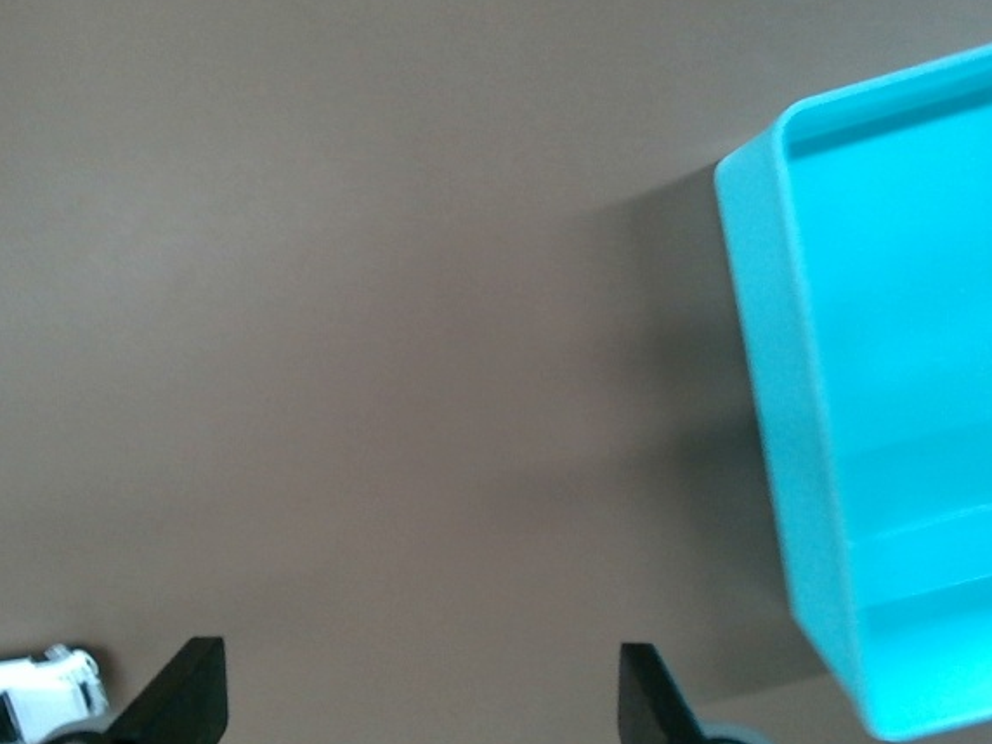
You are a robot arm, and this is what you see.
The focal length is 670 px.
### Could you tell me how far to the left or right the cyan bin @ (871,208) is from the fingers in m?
right: 0.244

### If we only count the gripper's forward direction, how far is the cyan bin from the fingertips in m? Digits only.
0.237

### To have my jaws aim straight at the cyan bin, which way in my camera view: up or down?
up

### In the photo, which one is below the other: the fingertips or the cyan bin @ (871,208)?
the fingertips

